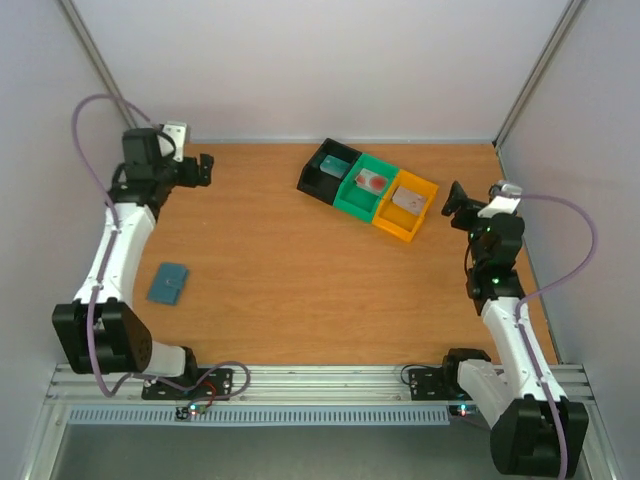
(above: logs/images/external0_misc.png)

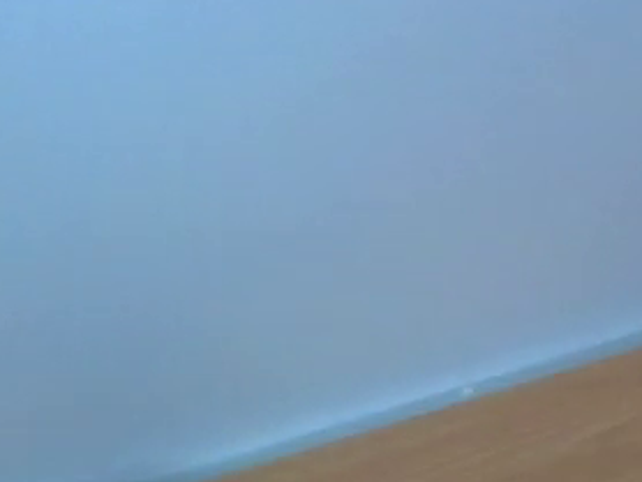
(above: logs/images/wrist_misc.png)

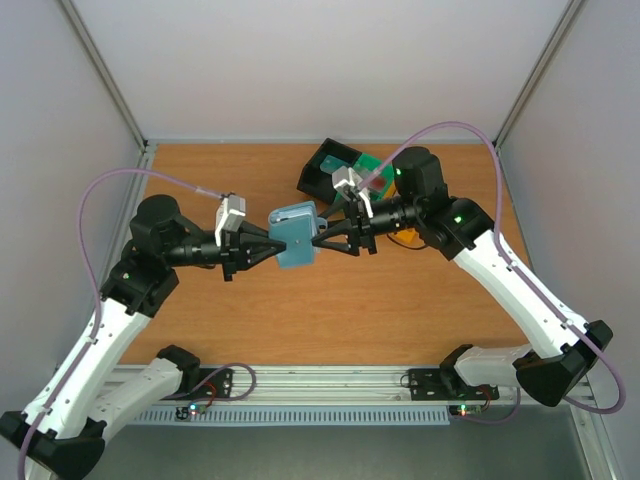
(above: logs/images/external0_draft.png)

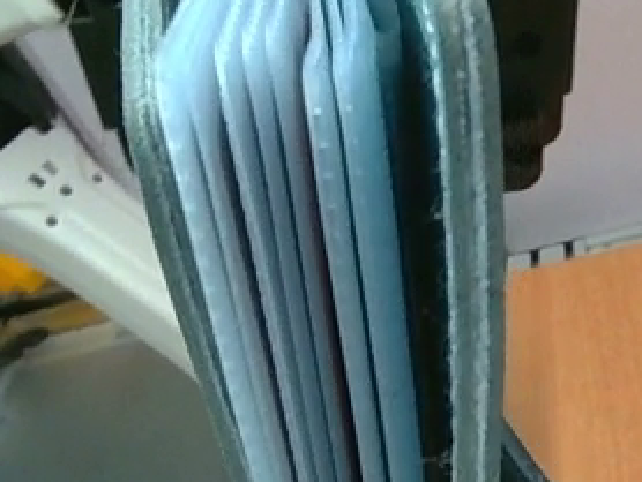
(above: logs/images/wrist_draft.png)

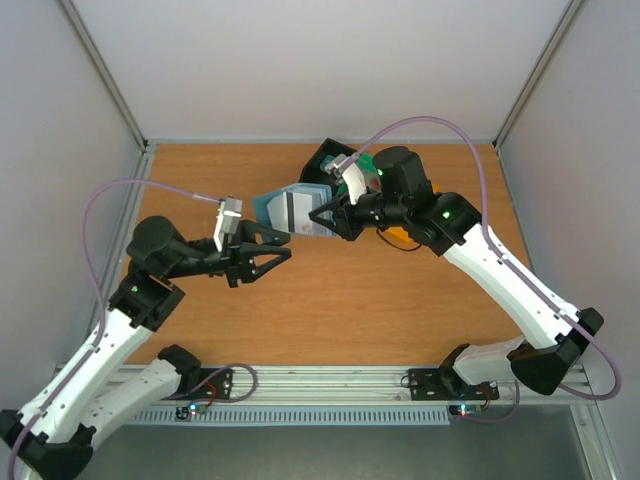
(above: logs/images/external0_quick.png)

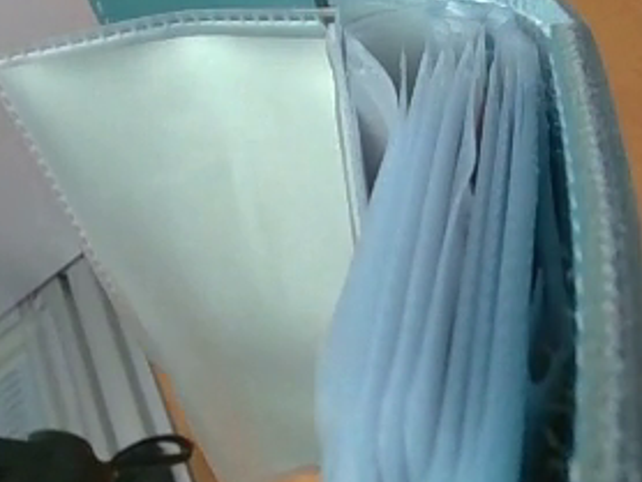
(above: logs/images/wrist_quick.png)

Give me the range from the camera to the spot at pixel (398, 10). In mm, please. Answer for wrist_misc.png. 480 mm
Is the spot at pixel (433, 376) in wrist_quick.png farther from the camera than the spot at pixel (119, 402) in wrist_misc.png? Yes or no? no
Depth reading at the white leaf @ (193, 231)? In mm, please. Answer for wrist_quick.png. 132 mm
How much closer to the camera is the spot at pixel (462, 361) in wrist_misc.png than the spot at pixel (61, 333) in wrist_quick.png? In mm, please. 158 mm
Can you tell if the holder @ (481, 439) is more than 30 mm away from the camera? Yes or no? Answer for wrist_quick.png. yes
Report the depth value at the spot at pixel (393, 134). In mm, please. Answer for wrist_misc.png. 512 mm
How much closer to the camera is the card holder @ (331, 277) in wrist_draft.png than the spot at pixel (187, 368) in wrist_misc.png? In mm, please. 518 mm
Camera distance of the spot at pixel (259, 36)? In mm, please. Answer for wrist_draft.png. 72 mm
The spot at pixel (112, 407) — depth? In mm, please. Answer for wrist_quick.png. 663 mm
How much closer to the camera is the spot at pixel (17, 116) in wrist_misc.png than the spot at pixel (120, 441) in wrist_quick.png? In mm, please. 124 mm
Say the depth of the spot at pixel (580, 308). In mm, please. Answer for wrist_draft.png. 659 mm
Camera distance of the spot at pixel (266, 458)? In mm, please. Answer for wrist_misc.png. 598 mm
